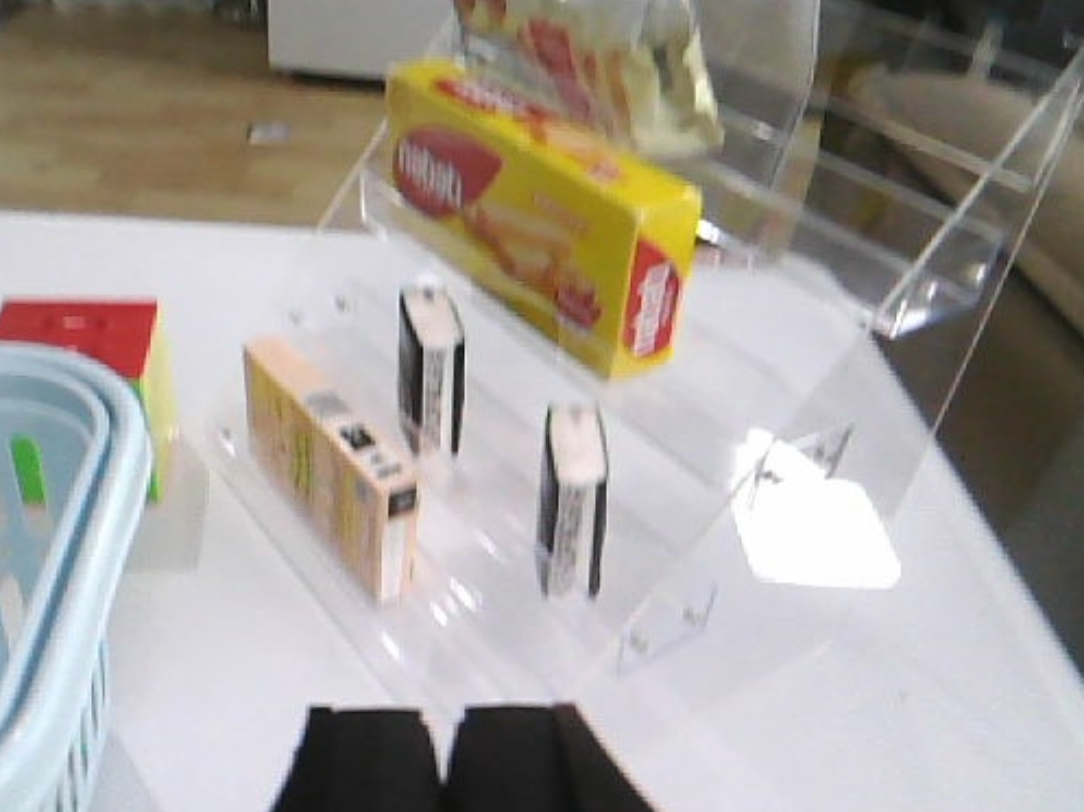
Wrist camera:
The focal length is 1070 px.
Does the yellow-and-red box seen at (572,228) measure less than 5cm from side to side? nope
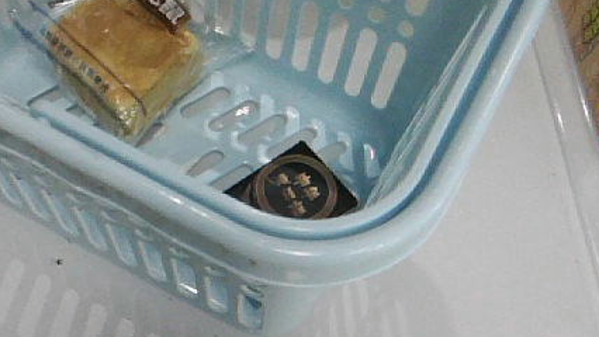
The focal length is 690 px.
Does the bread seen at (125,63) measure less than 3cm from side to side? nope
